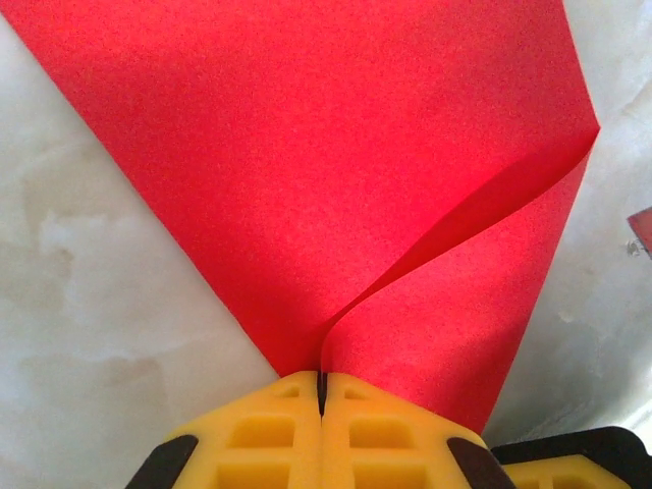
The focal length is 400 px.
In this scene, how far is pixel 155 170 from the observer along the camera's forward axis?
0.071 metres

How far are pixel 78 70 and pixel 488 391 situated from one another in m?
0.123

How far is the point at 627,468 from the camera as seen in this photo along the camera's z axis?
93mm

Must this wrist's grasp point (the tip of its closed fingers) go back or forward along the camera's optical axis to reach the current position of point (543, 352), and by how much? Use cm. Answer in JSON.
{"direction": "forward", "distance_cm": 2.9}

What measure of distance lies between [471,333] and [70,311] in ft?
0.304

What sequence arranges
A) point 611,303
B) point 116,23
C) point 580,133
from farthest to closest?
point 611,303
point 580,133
point 116,23

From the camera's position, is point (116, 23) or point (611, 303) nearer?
point (116, 23)

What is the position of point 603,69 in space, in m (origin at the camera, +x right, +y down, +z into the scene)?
(0.075, -0.047, 0.104)

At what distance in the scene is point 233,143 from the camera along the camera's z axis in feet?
0.246

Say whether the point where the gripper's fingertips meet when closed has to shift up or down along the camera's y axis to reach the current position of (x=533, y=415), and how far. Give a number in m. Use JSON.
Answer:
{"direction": "down", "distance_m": 0.020}

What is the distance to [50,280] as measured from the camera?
0.069 meters

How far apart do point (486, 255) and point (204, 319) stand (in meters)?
0.070

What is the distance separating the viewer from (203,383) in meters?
0.084

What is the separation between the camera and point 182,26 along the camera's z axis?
6.7cm

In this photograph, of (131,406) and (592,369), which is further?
(592,369)

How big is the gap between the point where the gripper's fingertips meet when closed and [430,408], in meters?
0.034

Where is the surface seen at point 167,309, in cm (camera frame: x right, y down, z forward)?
(-3.0, 1.2, 7.8)

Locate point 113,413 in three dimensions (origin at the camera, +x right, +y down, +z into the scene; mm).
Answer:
(-41, 33, 79)

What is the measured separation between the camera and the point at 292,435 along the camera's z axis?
0.235 ft

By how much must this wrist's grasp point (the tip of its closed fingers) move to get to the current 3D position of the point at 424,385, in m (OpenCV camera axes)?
(0.027, 0.002, 0.011)

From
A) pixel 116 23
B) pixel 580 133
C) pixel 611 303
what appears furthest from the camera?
pixel 611 303

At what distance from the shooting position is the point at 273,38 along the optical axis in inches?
2.86

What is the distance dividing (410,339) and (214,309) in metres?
0.048

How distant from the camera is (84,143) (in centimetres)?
6.6

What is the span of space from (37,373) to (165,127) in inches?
1.98

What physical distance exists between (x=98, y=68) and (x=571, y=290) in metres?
0.132

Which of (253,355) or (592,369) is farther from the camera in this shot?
(592,369)
